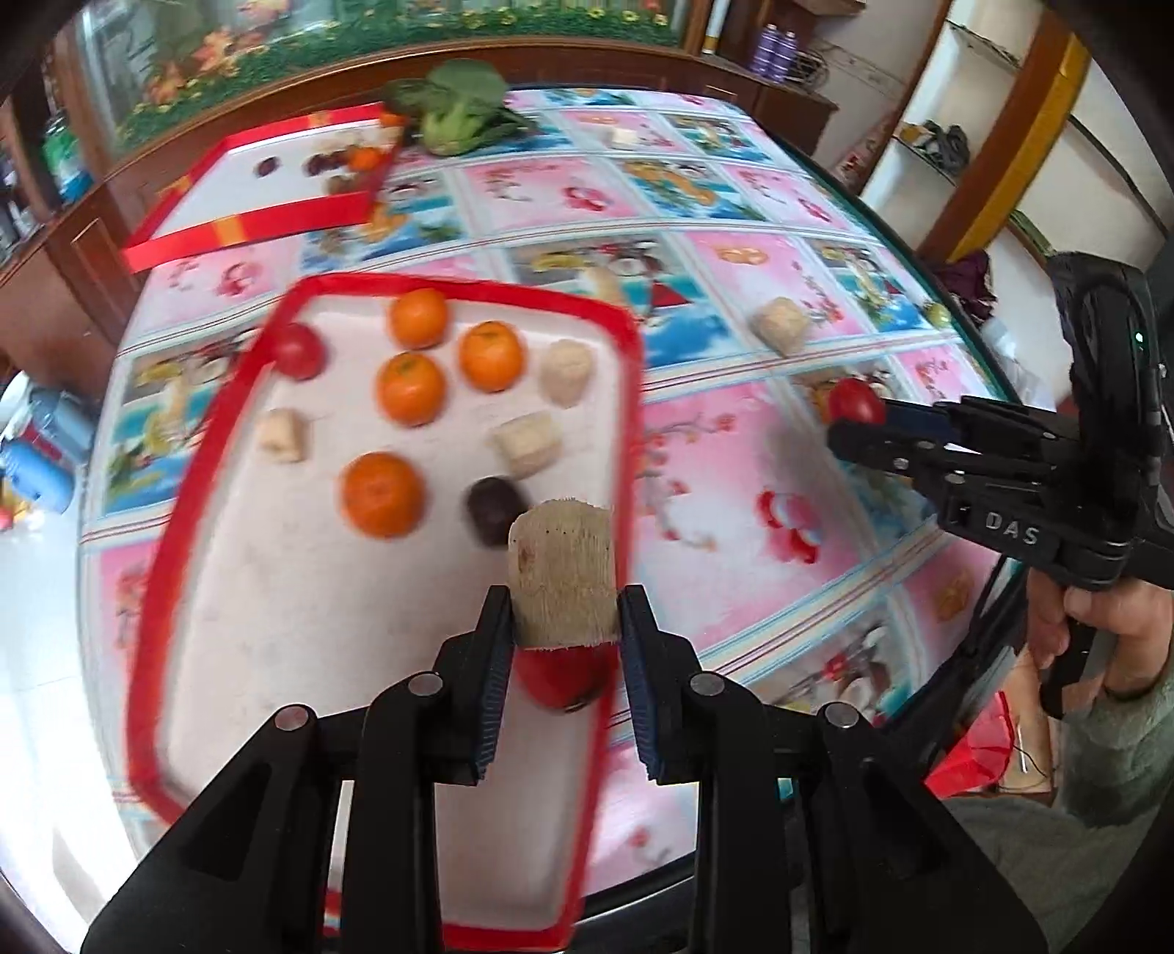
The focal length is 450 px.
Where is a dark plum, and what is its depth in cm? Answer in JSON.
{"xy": [492, 508], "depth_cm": 17.5}
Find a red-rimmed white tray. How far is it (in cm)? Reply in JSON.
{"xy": [632, 352], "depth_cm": 22.3}
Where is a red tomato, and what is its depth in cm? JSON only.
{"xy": [855, 399], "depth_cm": 16.5}
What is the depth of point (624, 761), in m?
0.158
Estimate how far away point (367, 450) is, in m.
0.204
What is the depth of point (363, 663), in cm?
16.2
